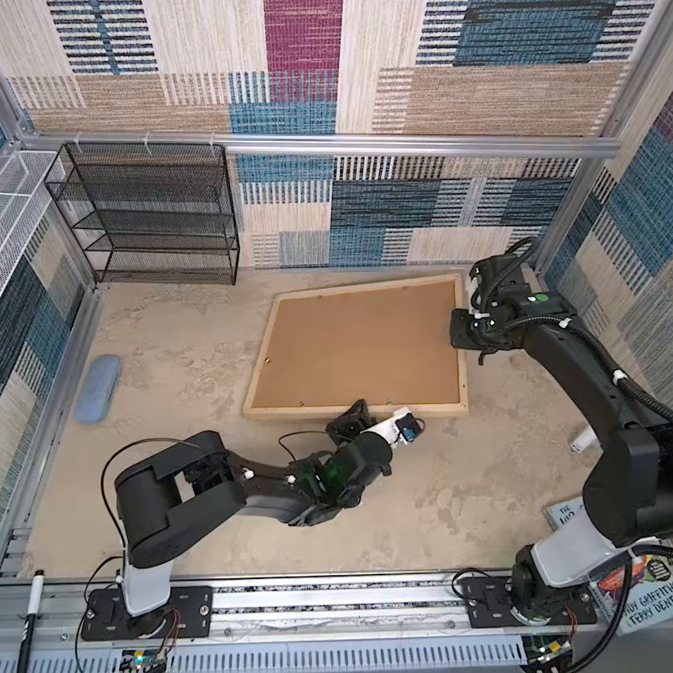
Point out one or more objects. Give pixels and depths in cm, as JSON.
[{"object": "black wire mesh shelf", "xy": [142, 211], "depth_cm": 112.1}, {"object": "aluminium base rail", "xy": [282, 628], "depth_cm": 73.6}]
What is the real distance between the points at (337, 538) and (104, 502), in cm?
47.2
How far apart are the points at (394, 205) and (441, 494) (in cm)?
65.7
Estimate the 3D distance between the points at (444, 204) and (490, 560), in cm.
77.0
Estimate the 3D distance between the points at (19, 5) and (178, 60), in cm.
26.2
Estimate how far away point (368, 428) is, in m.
0.772
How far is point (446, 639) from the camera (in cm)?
73.2
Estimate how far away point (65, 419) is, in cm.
98.2
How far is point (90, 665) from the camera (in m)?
0.709
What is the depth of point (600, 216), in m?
1.028
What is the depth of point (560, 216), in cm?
112.3
